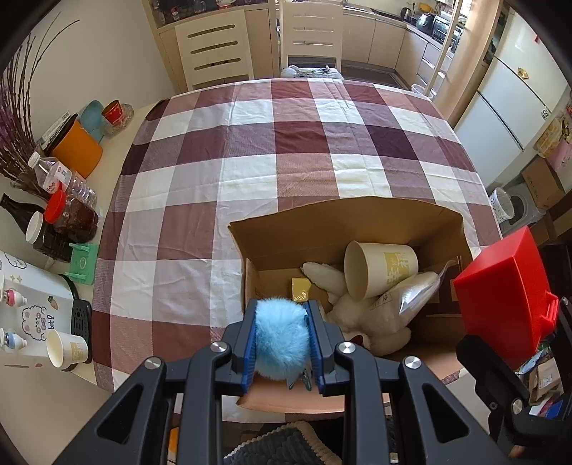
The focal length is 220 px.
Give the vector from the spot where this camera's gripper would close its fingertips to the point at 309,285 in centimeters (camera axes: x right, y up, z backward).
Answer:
(3.5, -2.4, -14.9)

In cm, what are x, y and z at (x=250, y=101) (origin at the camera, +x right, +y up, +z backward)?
(-7.7, 32.8, -43.8)

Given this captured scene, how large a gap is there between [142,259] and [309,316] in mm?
293

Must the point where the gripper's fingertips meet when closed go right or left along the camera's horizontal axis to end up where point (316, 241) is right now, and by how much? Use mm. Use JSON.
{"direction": "right", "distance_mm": 35}

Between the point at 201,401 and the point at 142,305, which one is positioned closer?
the point at 201,401

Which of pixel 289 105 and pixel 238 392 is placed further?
pixel 289 105

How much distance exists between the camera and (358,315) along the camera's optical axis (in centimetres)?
23.1

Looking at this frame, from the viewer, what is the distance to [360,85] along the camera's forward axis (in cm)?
52.2

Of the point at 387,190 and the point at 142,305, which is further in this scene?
the point at 387,190

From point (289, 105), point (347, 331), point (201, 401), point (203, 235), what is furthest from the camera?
point (289, 105)

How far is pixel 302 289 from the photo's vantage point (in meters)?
0.275

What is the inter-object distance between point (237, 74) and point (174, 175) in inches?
58.90

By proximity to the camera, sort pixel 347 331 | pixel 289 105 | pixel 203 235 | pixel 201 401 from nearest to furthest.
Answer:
pixel 201 401, pixel 347 331, pixel 203 235, pixel 289 105

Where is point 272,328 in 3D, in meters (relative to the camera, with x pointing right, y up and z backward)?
(-0.005, -0.042, -0.099)

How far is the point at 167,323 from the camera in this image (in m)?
0.258

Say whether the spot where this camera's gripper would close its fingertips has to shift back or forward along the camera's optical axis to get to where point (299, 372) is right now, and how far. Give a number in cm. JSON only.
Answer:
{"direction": "back", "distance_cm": 3.7}

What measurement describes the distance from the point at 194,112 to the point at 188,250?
328mm

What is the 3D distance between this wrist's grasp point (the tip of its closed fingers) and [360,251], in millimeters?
123

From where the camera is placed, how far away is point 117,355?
226 mm

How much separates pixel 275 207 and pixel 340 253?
132 mm

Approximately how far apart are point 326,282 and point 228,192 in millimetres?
205

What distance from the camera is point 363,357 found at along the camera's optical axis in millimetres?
69

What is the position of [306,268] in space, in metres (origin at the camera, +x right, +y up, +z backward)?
(0.030, -0.036, -0.284)

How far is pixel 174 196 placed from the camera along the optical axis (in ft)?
1.076

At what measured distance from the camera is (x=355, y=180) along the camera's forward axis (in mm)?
377

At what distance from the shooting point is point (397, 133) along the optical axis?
43.6 cm

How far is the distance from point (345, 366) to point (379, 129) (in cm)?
52.1
